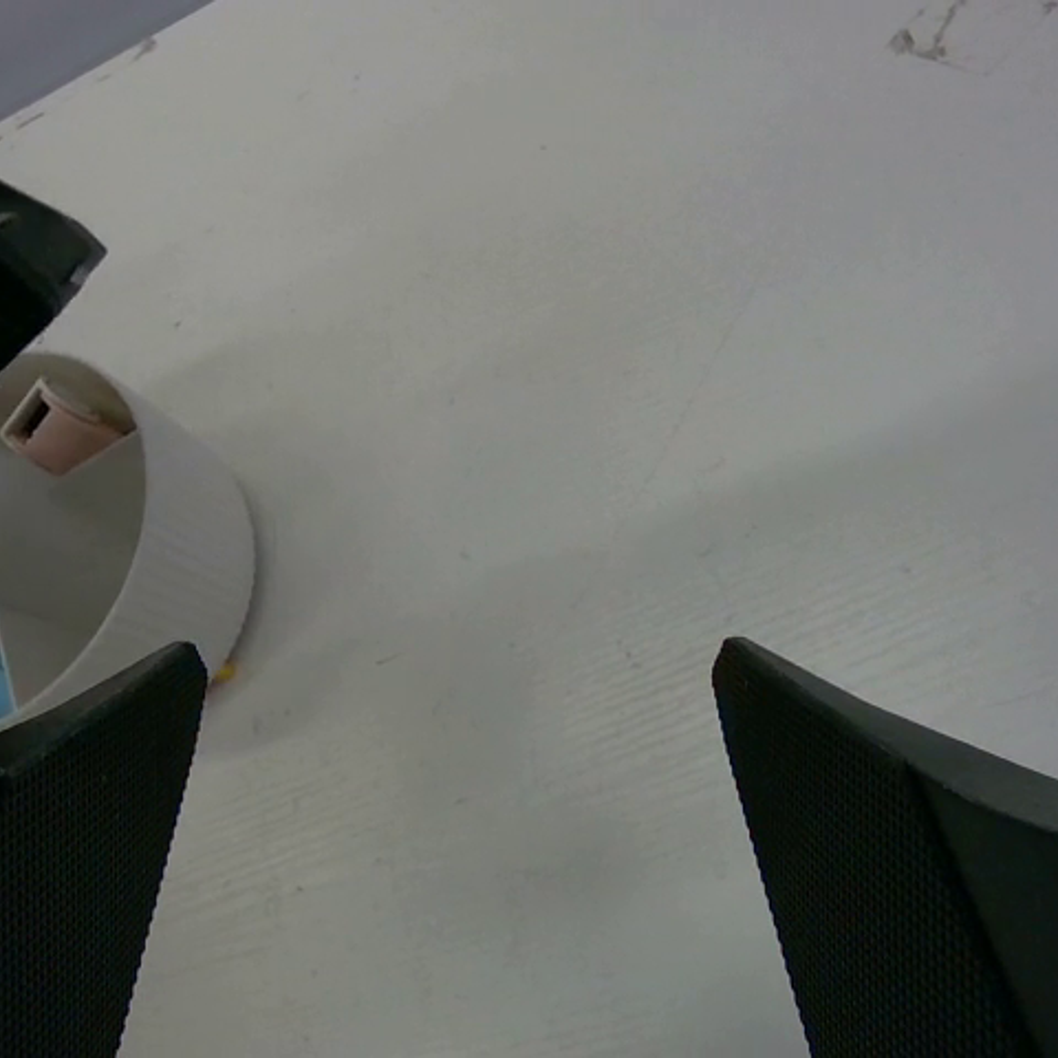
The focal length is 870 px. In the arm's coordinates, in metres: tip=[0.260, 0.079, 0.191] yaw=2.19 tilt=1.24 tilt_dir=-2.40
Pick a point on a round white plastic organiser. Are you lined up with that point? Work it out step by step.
Round white plastic organiser: at (76, 583)
Where the gripper would land if it went straight down: (628, 756)
Gap right in the image ≈ -0.190 m
Gap up in the image ≈ 0.061 m
Image right, in the arm's axes = (cos(yaw), sin(yaw)) = (cos(2.19), sin(2.19)) = (-0.580, 0.814)
Image up, in the arm's axes = (-sin(yaw), cos(yaw)) = (-0.814, -0.580)
Move = gap right · image right + gap up · image up = -0.190 · (-0.580, 0.814) + 0.061 · (-0.814, -0.580) = (0.061, -0.190) m
Target = tip + move = (0.260, 0.079) + (0.061, -0.190) = (0.321, -0.111) m
Distance to move = √(0.061² + (-0.190)²) = 0.200 m
Lined up (within 0.02 m)? 0.200 ≥ 0.02, so no
